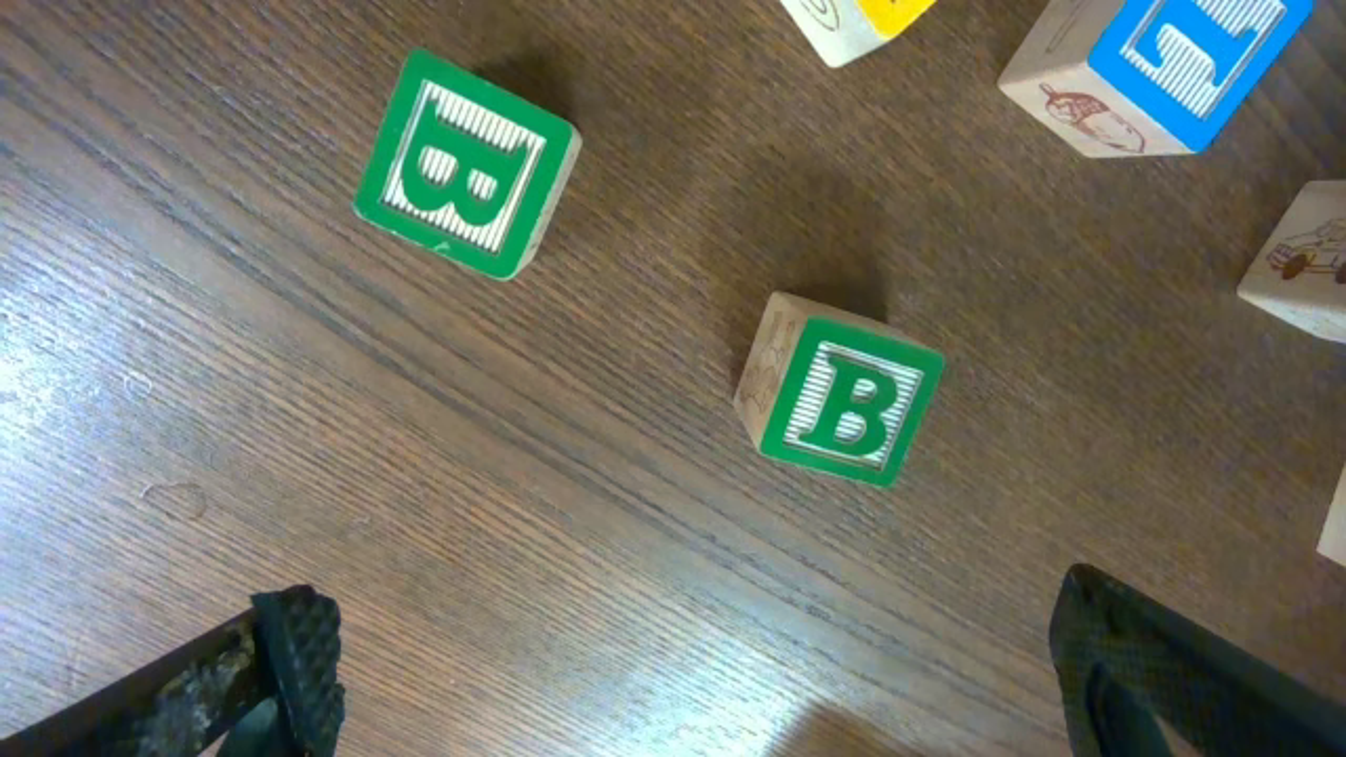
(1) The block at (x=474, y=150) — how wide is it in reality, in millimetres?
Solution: 31 mm
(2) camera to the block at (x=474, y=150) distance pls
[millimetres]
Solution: 117 mm
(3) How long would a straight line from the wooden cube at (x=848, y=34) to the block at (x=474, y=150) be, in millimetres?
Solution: 73 mm
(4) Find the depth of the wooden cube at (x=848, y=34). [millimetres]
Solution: 129 mm
